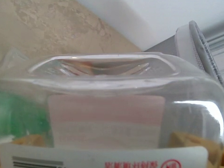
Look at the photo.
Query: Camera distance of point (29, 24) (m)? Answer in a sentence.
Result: Point (29, 24) appears at a camera distance of 0.39m.
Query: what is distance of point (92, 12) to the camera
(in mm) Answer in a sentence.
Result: From where the picture was taken, point (92, 12) is about 645mm away.
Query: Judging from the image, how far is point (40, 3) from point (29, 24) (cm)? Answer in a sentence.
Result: A string stretched from point (40, 3) to point (29, 24) would measure 9cm.
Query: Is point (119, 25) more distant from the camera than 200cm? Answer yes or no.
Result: no
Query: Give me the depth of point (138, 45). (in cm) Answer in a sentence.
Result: The z-distance from the camera to point (138, 45) is 89cm.
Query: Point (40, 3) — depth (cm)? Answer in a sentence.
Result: Point (40, 3) has a depth from the camera of 44cm.
